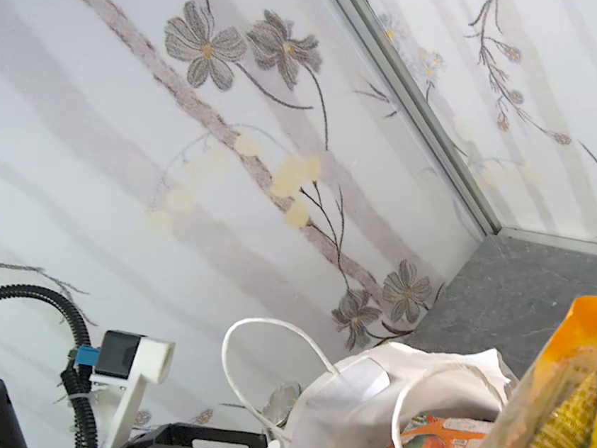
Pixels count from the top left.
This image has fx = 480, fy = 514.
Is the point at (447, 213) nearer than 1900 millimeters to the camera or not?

yes

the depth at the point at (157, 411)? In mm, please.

Its depth is about 740 millimeters.

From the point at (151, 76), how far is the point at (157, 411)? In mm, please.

Just about 428 millimeters.

